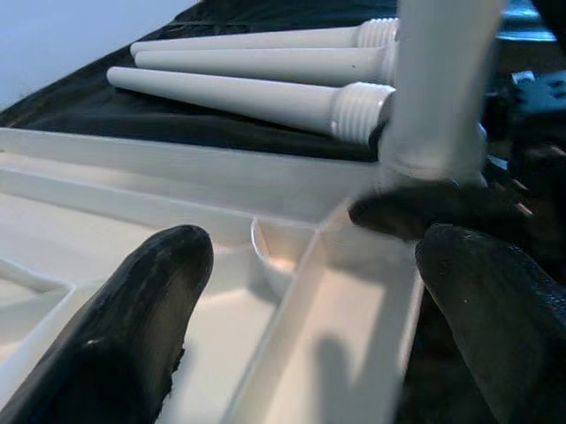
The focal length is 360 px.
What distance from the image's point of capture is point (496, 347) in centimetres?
6.9

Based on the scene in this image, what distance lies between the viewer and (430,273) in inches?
3.75

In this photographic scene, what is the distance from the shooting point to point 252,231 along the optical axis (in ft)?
0.592

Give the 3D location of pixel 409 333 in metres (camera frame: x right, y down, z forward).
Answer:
(0.050, 0.051, 0.146)

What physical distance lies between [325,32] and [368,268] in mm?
283

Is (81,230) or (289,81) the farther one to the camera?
(289,81)

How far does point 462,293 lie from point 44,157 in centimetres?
36.5

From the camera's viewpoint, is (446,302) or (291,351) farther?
(291,351)

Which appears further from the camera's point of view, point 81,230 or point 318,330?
point 81,230

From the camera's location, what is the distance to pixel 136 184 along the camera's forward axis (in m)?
0.273

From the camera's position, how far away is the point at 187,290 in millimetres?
82

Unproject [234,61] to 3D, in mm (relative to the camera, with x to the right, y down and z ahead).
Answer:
(-57, -161, 386)

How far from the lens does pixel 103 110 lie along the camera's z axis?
44.1cm

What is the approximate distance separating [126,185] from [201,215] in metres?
0.102

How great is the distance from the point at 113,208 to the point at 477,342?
0.770 feet

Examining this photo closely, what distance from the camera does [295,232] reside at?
178mm

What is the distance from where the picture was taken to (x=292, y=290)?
5.93 inches
